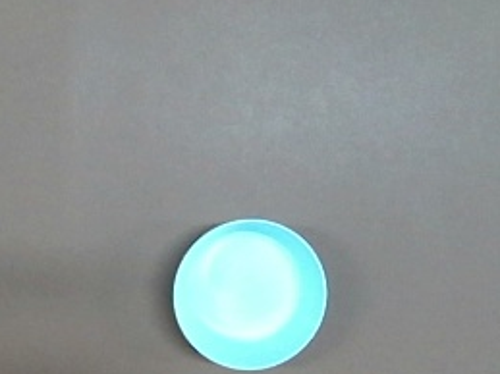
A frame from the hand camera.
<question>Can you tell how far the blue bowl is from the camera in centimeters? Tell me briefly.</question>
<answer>62.7 centimeters from the camera.</answer>
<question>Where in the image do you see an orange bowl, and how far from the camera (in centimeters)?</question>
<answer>I don't see the orange bowl anywhere in the frame.</answer>
